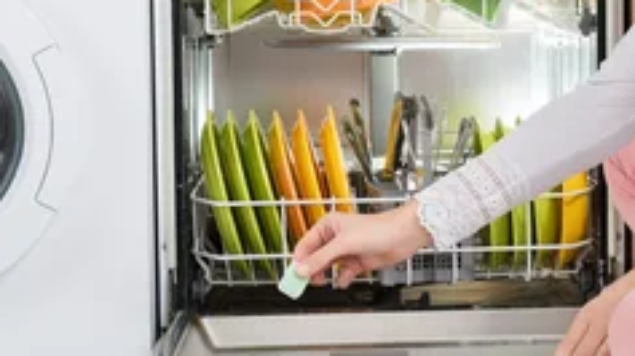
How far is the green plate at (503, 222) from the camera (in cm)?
249.2
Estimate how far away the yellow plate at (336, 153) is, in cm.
243.2
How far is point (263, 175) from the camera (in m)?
2.40
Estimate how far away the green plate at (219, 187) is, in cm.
238.5
